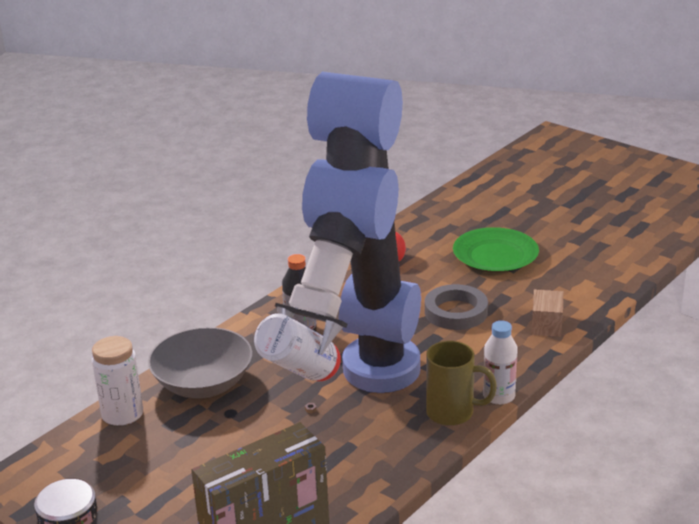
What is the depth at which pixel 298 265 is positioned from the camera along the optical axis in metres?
2.028

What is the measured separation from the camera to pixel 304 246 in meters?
4.006

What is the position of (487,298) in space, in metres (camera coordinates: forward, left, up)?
(2.142, -0.245, -0.065)

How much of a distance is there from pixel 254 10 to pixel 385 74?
0.634 metres

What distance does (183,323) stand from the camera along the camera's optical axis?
11.921 feet

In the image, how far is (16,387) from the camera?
133.19 inches

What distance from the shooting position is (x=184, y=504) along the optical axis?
1.742 metres

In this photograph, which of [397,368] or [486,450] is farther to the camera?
[486,450]

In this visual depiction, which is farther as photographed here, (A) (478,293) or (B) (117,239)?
(B) (117,239)

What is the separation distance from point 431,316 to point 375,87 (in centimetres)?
59.7

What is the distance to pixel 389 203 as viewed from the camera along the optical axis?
1.657m

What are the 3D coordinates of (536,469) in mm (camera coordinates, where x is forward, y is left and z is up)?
(3017, -471, -521)

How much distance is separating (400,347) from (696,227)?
770mm

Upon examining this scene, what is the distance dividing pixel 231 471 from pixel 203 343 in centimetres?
55.8

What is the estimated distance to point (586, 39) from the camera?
4.909 metres

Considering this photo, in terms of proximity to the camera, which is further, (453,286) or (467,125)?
(467,125)

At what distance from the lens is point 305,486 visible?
60.94 inches

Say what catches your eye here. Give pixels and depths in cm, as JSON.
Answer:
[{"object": "mug", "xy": [453, 382], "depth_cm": 183.5}]
